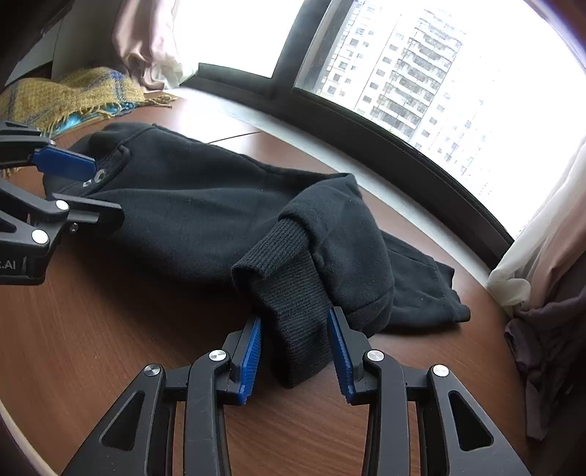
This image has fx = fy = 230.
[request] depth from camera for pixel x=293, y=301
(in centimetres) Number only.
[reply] 11.8
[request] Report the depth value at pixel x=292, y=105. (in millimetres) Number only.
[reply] 476
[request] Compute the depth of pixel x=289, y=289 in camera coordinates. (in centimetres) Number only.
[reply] 11.9
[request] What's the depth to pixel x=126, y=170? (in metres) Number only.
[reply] 0.153
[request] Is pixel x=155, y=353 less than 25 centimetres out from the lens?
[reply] yes
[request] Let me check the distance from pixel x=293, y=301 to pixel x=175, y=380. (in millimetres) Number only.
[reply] 72
